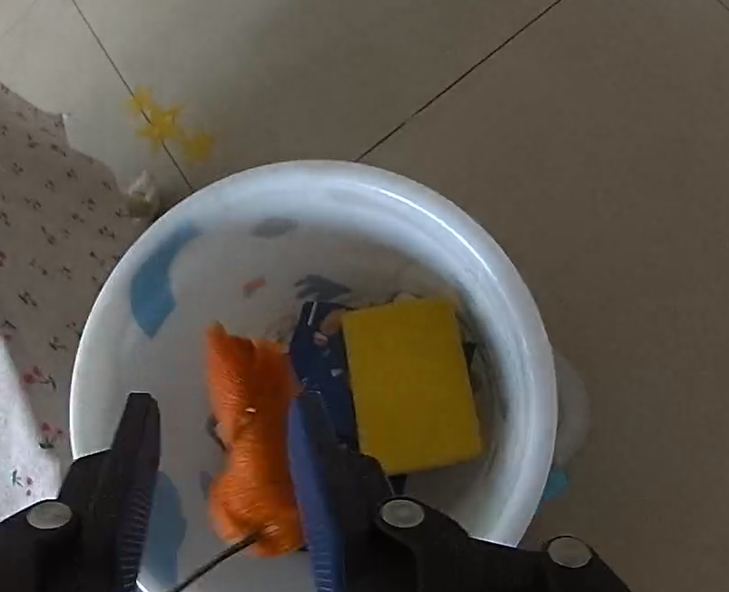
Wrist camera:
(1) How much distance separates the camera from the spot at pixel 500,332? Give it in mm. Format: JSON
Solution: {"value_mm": 193}
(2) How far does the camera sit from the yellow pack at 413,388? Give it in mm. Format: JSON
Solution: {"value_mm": 277}
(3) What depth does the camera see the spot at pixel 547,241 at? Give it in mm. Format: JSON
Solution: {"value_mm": 463}
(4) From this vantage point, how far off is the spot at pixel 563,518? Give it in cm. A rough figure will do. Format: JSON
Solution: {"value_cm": 43}
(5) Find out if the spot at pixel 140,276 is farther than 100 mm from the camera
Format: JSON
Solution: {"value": true}
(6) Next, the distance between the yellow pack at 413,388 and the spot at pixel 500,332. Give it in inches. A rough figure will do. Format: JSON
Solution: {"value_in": 4}
